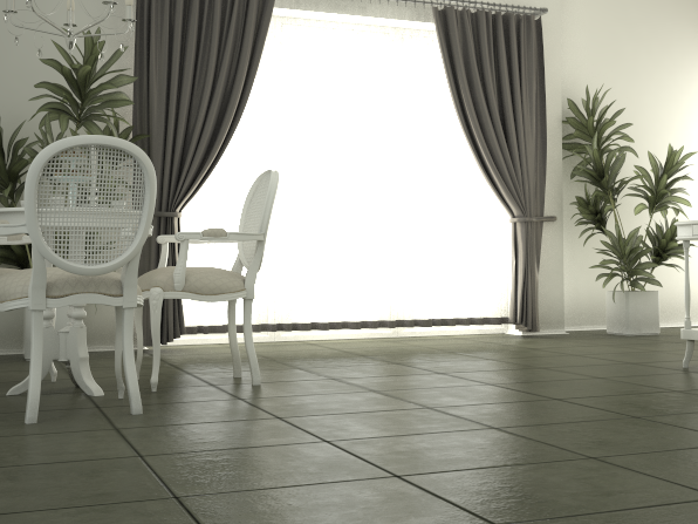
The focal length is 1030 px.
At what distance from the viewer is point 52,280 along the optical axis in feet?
13.2

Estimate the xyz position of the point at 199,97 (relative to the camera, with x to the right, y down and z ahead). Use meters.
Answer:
(-1.04, -1.15, 7.34)

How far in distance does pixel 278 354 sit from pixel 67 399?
7.55 ft

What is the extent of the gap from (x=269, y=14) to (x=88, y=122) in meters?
1.67

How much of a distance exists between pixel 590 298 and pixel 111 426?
593 cm

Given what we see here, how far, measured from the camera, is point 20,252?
6.73 meters

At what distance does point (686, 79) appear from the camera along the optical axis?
9.31 meters

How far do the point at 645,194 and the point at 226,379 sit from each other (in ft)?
15.3

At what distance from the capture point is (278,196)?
7.64 metres

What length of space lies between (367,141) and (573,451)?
5.07m

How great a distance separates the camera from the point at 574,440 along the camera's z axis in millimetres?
3322

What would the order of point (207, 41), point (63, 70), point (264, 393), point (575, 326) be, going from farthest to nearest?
point (575, 326), point (207, 41), point (63, 70), point (264, 393)

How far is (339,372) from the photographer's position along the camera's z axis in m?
5.62

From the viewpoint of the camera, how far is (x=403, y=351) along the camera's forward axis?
22.8ft

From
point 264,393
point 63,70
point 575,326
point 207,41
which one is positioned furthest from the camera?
point 575,326

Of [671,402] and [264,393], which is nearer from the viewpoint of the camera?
[671,402]

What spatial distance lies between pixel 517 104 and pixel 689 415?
465cm

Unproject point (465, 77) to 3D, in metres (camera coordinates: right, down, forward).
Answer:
(0.90, -1.43, 7.93)

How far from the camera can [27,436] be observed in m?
3.62

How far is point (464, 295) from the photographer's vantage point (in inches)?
320

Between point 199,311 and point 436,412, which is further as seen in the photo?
point 199,311

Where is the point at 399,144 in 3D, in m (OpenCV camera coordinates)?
(0.40, -0.91, 8.01)

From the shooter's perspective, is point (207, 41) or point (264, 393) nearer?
point (264, 393)
